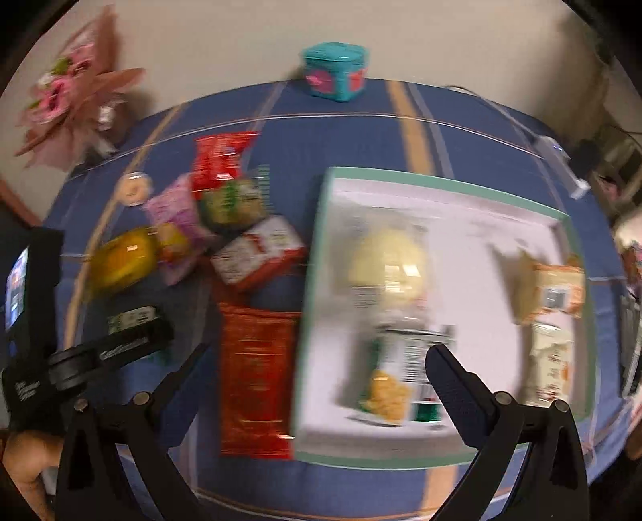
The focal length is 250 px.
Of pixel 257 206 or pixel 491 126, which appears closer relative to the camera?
pixel 257 206

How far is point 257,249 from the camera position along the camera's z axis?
0.600 feet

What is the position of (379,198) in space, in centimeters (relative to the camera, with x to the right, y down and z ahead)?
(5.5, -7.0, 21.7)

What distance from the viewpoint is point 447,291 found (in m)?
0.180

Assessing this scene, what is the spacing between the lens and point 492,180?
0.226 metres

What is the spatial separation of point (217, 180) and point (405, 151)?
0.207 metres

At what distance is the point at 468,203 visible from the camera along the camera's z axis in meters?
0.206

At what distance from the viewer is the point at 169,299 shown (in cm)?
19.7

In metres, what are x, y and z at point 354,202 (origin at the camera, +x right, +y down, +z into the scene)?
(0.032, -0.065, 0.216)

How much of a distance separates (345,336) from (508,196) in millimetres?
215

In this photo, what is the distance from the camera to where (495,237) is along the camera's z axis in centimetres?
19.6

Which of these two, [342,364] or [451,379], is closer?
[451,379]

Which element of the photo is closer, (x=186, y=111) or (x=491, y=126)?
(x=491, y=126)

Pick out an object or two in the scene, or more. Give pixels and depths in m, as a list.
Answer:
- teal-rimmed white tray [461,224]: 0.203 m

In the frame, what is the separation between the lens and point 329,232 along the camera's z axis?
0.194 metres

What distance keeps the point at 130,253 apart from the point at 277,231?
14.4 centimetres

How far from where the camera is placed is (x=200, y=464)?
138mm

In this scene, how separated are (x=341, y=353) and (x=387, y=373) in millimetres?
39
